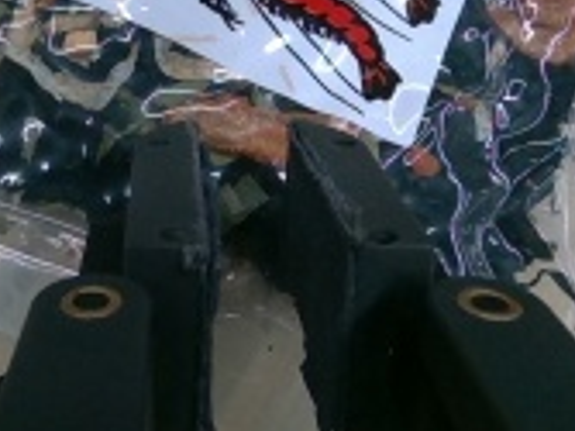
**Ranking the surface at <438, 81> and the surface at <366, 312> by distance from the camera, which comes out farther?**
the surface at <438, 81>

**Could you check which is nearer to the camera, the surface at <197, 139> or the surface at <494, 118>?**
the surface at <197, 139>

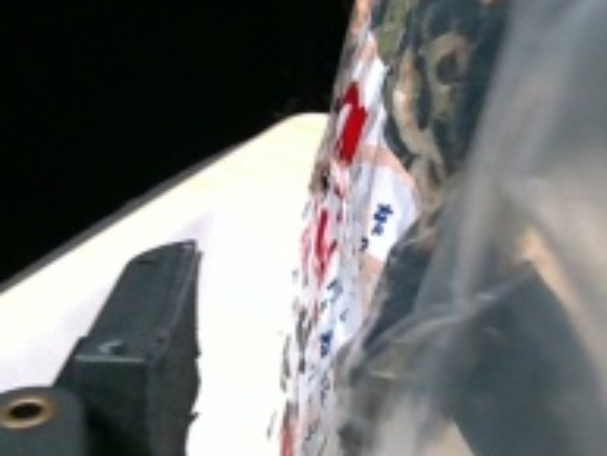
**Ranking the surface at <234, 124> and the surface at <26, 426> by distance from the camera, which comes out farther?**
the surface at <234, 124>

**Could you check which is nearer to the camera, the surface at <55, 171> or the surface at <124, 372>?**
the surface at <124, 372>

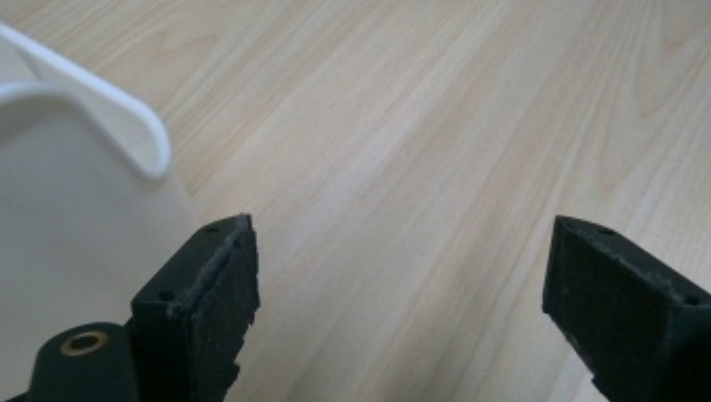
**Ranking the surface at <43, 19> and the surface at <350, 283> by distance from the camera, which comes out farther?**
the surface at <43, 19>

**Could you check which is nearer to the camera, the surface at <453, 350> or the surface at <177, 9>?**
the surface at <453, 350>

